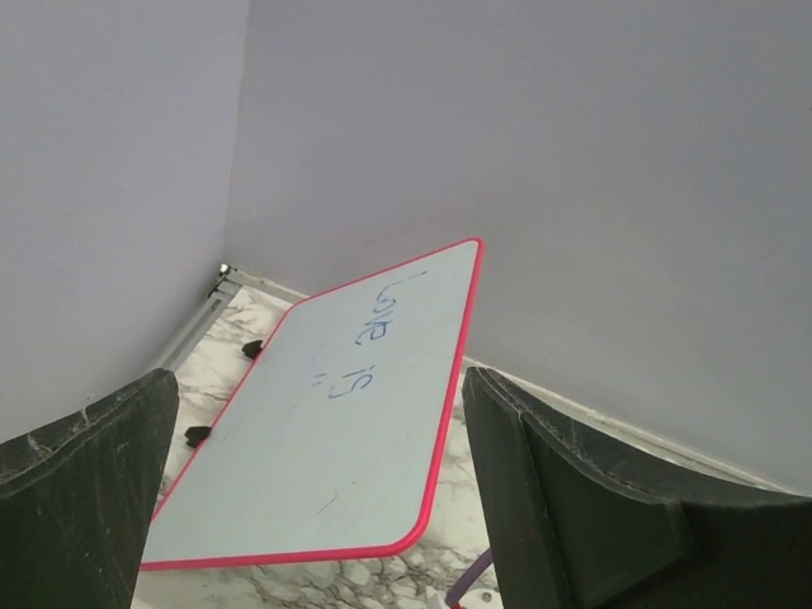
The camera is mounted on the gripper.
What is the Euclidean distance from the gripper fingertips to the pink-edged whiteboard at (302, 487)?
31.3 centimeters from the fingertips.
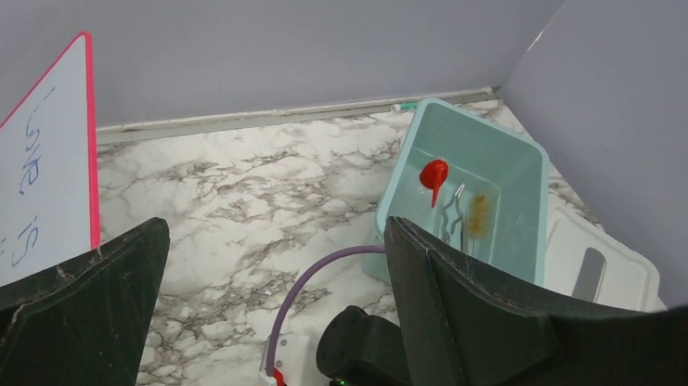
What is the Euclidean distance from the gripper fingertips to the whiteboard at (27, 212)?
36.7 centimeters from the fingertips.
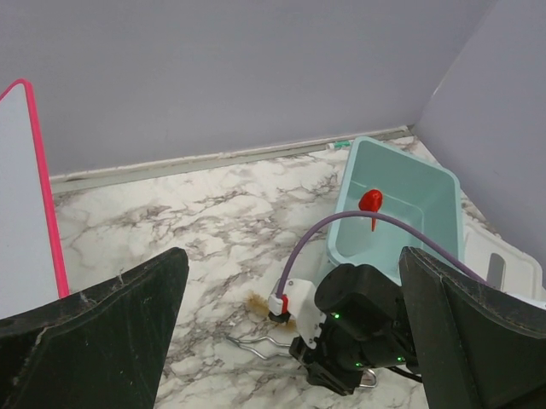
What is the Euclidean distance from the gripper fingertips to the pink-edged whiteboard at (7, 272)?
31.1 centimeters from the fingertips.
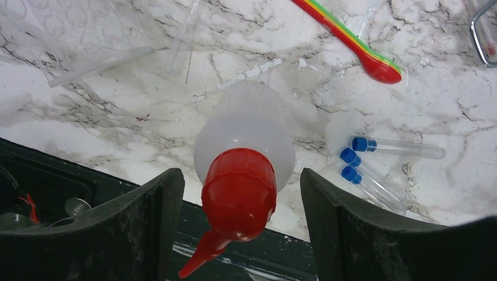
What is the Euclidean distance from the gripper fingertips to the white plastic bottle?
3.5 centimeters from the fingertips.
